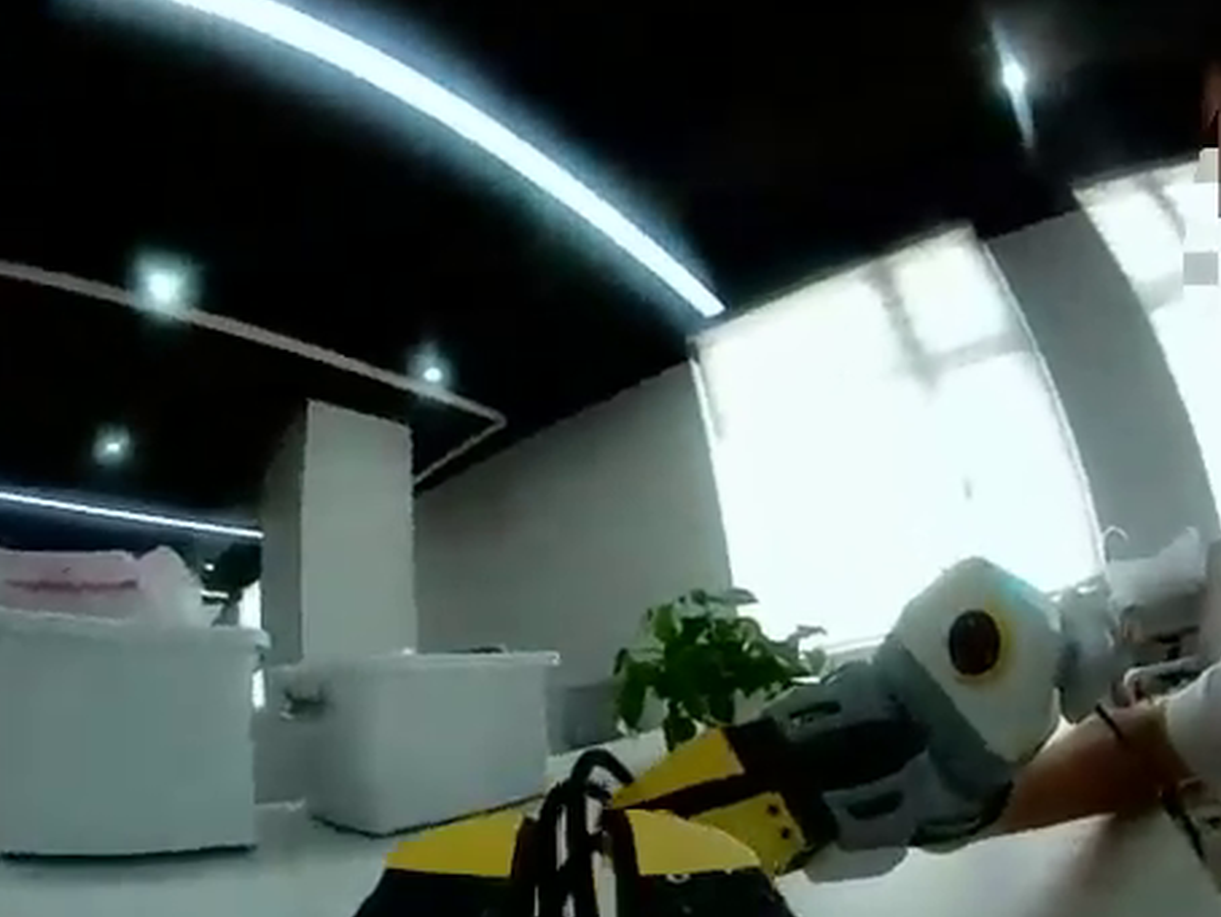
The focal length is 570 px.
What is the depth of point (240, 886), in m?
0.410
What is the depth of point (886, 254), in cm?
238.5
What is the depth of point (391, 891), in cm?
7.0
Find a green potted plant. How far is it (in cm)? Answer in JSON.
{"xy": [708, 657], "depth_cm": 96.5}
